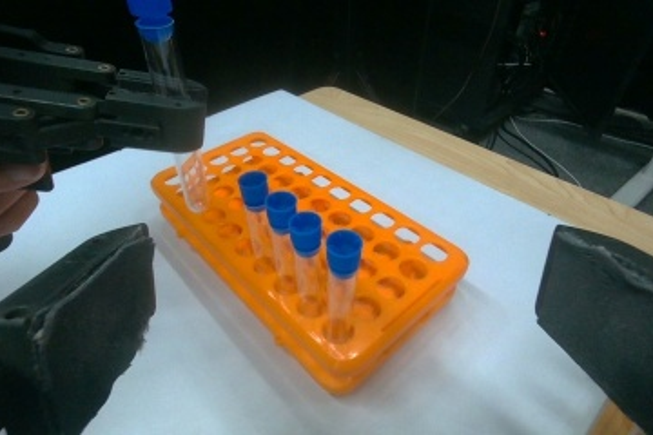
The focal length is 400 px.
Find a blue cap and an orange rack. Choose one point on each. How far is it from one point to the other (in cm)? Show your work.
Blue cap: pixel (305, 222), depth ≈ 19.2 cm
Orange rack: pixel (412, 269), depth ≈ 26.3 cm
Difference across the image ≈ 7.9 cm
Depth difference = 26.3 − 19.2 = 7.1 cm
Total distance = √(difference across the image² + depth difference²) = √(7.9² + 7.1²) = 10.6 cm
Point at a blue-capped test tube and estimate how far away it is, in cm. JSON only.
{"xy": [343, 240], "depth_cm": 17.6}
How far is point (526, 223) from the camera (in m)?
0.351
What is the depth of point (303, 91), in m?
1.604
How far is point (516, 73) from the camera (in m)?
1.633
